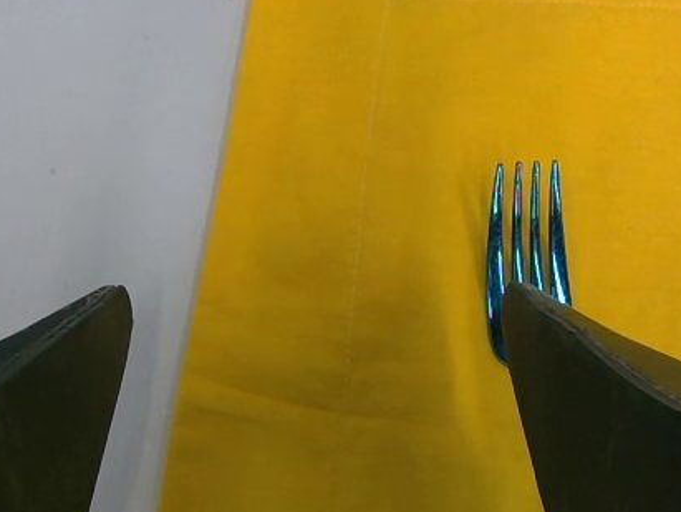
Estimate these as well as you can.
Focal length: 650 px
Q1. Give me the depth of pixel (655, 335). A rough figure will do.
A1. About 18 cm.

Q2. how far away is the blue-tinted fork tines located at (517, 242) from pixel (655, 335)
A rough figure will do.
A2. Best guess: 4 cm.

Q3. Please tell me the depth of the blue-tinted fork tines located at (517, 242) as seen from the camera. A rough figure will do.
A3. Roughly 19 cm.

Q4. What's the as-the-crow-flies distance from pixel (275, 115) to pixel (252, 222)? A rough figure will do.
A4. I'd say 4 cm.

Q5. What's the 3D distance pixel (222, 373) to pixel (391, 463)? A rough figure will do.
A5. That's roughly 5 cm.

